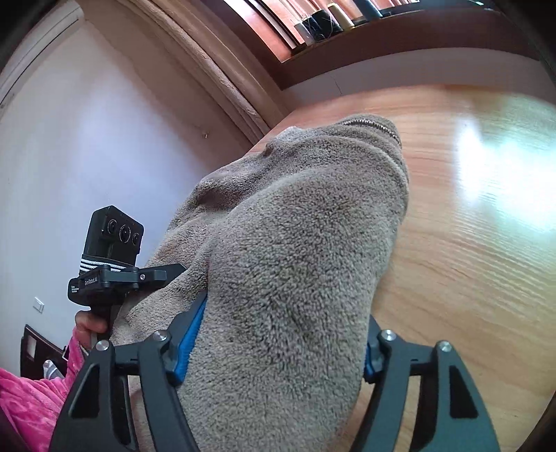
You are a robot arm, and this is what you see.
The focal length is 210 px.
Quick one: depth of point <292, 231>?
Options: 9 cm | 6 cm
Answer: 9 cm
Between point <237, 312> and point <262, 299>, how far is it in cm? Roughly is fine.
Answer: 1 cm
Along the viewing direction, how far away is point <277, 94>?
Options: 77 cm | 43 cm | 247 cm | 138 cm
Answer: 77 cm
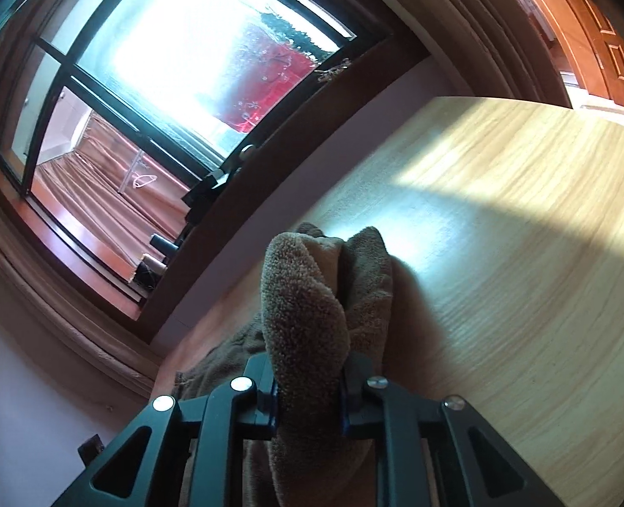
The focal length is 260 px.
Quick one: depth of point <352, 430>?
Options: 11 cm | 6 cm
Answer: 6 cm
Between point <206, 324> and point <429, 376>, how far is it?
Options: 59 cm | 40 cm
Answer: 59 cm
Along the viewing direction, how far away is point <206, 324>?
Options: 61 cm | 28 cm | 131 cm | 13 cm
Answer: 61 cm
